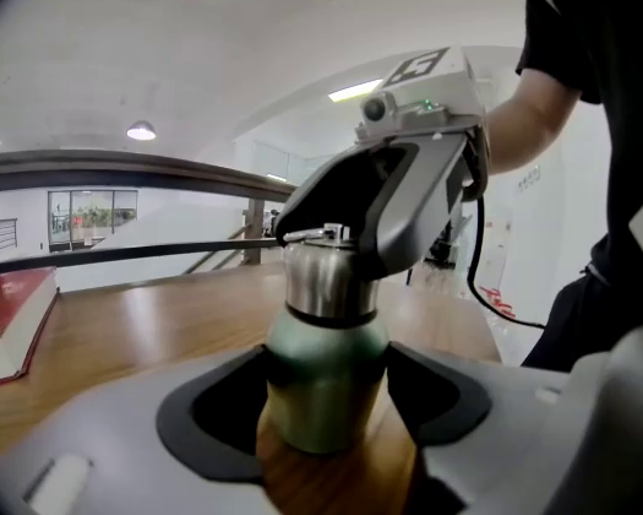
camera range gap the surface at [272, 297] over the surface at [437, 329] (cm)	8.1
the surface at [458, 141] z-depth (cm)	7.4
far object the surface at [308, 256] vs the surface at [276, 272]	surface at [276, 272]
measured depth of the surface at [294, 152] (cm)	375.1
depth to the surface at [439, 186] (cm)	6.3
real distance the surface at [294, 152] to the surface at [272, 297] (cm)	421.3
